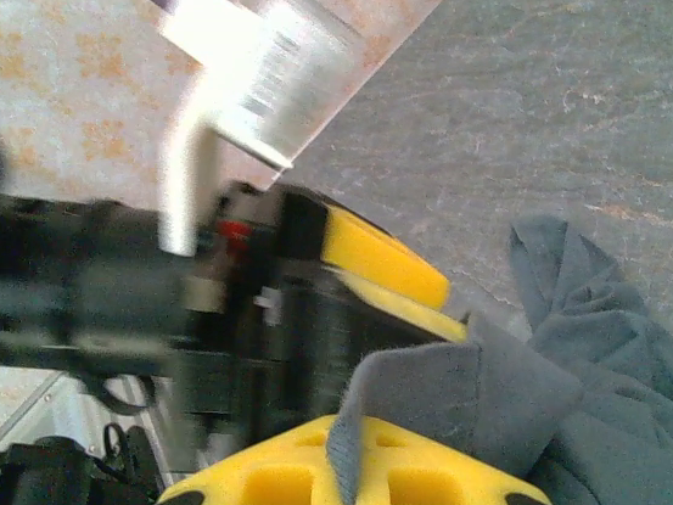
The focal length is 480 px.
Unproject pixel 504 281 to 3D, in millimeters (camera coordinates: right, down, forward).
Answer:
(134, 23, 372)

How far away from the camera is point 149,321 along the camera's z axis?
0.456ft

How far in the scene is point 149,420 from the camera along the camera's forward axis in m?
0.523

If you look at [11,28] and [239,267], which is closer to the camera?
[239,267]

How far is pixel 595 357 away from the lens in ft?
0.909

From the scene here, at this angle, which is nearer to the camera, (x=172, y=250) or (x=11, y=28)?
(x=172, y=250)

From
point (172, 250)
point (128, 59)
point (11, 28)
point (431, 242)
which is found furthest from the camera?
point (128, 59)

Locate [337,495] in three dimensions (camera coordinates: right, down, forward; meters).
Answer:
(0.000, 0.033, 0.063)

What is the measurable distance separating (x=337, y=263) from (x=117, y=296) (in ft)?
0.281

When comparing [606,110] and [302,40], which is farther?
[606,110]

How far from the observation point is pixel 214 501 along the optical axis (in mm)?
62

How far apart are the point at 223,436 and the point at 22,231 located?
85 mm

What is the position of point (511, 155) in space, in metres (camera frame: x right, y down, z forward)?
(0.162, -0.090, 0.433)

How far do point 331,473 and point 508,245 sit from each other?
13.87 inches

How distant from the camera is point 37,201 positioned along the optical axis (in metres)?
0.157

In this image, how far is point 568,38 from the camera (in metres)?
0.471

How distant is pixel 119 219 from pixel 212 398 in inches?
2.61

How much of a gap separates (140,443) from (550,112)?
519mm

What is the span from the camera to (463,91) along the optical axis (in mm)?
515

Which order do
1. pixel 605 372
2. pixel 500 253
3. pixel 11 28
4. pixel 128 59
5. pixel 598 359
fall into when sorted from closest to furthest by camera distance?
1. pixel 605 372
2. pixel 598 359
3. pixel 500 253
4. pixel 11 28
5. pixel 128 59

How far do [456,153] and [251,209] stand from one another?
1.157ft

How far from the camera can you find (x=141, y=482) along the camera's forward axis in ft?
1.467

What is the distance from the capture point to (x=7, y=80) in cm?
50.3
